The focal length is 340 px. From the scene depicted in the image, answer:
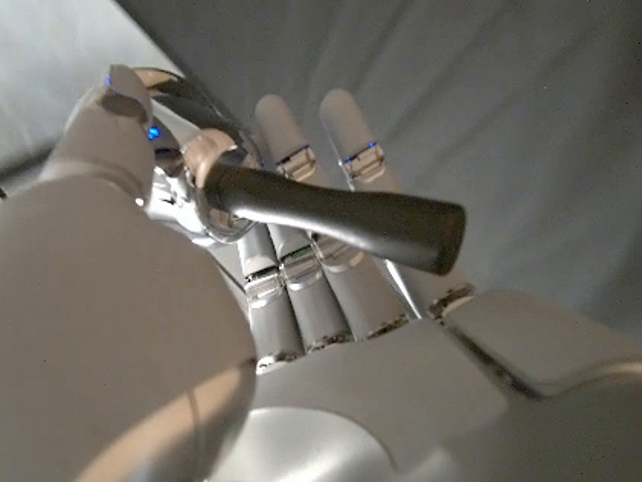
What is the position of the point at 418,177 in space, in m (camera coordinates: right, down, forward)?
(0.202, -0.122, 0.754)

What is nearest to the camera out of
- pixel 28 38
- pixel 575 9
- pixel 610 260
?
pixel 575 9

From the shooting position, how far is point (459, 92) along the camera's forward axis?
62.4cm

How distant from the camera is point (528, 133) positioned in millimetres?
598

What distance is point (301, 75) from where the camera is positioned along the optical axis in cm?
79.9

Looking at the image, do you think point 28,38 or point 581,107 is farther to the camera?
point 28,38

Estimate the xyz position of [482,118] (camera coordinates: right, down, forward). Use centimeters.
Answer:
(27.2, -19.2, 62.5)

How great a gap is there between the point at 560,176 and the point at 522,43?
0.203 m

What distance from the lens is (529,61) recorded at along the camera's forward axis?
1.800 ft

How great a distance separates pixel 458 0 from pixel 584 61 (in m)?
0.193

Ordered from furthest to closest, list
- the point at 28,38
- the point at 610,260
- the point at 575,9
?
1. the point at 28,38
2. the point at 610,260
3. the point at 575,9

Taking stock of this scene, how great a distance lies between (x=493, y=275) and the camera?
76.6 cm

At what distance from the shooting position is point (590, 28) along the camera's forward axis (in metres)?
0.496

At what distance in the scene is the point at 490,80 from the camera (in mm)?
591

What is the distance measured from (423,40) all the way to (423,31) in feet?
0.042

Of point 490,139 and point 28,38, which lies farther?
point 28,38

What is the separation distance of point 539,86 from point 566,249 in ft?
0.884

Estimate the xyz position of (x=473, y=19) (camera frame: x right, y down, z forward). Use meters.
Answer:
(0.228, -0.310, 0.561)

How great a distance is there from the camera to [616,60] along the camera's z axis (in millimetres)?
497

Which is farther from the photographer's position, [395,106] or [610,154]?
[395,106]

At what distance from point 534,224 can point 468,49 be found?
12.10 inches

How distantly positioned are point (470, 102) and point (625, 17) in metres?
0.195

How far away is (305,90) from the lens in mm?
810
